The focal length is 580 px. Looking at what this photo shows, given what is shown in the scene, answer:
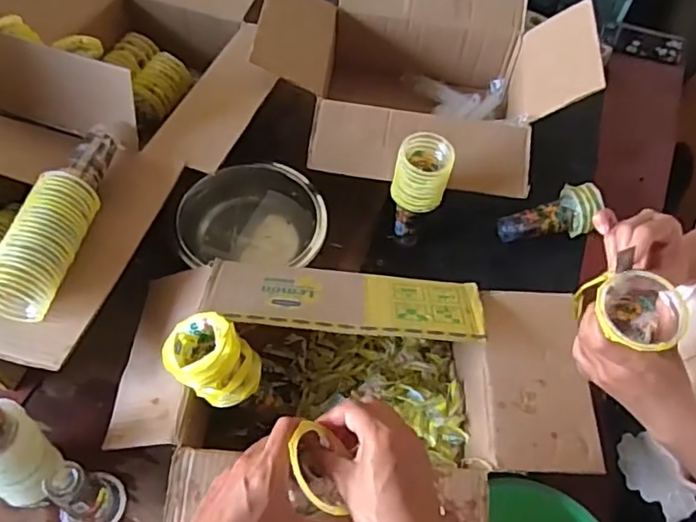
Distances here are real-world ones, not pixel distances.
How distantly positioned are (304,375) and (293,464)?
13.94 inches

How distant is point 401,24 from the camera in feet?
3.501

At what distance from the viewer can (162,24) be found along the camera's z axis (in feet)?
3.478

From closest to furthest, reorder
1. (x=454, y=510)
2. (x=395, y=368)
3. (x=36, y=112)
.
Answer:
(x=454, y=510) → (x=395, y=368) → (x=36, y=112)

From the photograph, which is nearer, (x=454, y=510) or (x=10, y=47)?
(x=454, y=510)

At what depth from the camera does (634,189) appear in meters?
1.014

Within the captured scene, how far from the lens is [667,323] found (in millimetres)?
493

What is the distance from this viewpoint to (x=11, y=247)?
65.6 centimetres

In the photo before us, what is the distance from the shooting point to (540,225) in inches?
36.31

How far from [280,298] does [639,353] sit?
0.382m

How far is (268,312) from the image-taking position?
659 millimetres

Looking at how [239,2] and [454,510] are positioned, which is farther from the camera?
[239,2]

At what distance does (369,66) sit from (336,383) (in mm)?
631

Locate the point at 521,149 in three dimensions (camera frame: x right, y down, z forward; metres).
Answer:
(0.261, -0.164, 0.893)

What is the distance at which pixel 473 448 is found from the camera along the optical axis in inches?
26.14

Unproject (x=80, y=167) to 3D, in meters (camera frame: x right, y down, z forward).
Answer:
(-0.337, -0.115, 0.745)

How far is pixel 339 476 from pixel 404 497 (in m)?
0.056

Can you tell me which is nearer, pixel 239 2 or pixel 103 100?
pixel 103 100

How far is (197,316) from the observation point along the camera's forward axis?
62.4 cm

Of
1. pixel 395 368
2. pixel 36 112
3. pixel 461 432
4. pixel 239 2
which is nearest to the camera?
pixel 461 432

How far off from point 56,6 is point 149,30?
148mm

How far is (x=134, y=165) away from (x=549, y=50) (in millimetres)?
673

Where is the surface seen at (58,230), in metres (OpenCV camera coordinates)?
(-0.339, -0.034, 0.687)
